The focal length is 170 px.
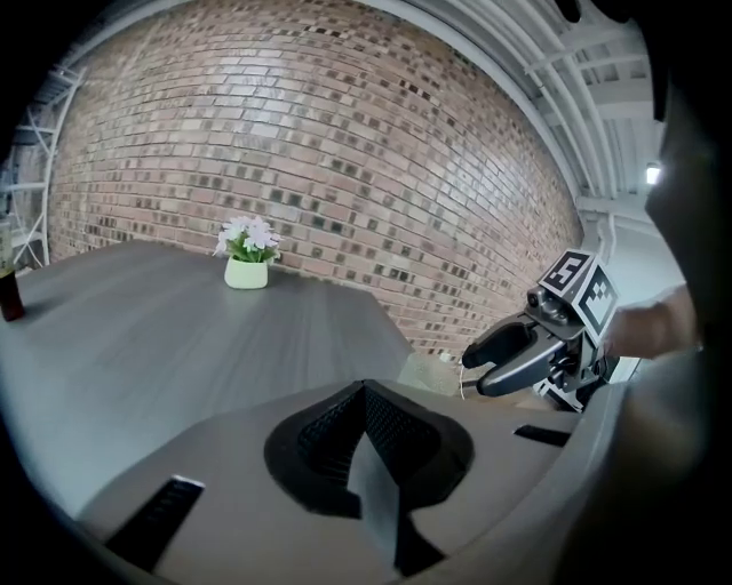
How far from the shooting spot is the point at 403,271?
0.834m

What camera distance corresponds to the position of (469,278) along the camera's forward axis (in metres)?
0.970

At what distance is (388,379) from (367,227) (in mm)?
605

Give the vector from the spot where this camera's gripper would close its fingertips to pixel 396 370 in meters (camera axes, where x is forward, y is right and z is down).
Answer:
(0.230, 0.055, 0.115)

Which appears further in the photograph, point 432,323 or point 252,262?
point 432,323

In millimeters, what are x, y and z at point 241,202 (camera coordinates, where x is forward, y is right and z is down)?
(546, -486, -345)

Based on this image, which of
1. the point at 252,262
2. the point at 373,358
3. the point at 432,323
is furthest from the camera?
the point at 432,323

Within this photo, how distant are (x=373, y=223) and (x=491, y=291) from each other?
3.216 ft

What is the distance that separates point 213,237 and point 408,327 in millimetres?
1063

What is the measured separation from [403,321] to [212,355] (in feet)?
2.849

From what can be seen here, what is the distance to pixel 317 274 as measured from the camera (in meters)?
0.733

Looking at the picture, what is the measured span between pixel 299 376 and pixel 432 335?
3.227ft

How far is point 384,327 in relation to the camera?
20.45 inches

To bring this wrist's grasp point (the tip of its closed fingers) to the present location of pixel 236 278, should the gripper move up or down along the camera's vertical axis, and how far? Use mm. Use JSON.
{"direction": "up", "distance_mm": 88}

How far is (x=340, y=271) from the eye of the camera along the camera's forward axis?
75.4cm

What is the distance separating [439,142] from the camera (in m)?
0.639

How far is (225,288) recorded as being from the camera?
1.308ft

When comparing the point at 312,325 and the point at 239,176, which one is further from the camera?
the point at 239,176

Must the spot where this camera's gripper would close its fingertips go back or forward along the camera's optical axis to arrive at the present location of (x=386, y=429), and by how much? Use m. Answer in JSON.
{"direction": "back", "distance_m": 0.034}

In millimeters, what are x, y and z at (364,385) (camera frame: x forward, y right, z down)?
(98, -1, 59)

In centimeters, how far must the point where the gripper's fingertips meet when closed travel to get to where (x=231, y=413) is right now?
19.7

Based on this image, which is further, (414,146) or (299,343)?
(414,146)

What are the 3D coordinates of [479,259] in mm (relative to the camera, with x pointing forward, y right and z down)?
(943, 699, -190)

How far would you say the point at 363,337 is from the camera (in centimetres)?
42.4

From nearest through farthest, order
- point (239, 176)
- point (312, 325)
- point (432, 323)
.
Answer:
point (312, 325) < point (239, 176) < point (432, 323)

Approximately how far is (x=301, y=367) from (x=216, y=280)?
15.73 inches

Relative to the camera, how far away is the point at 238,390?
0.181 meters
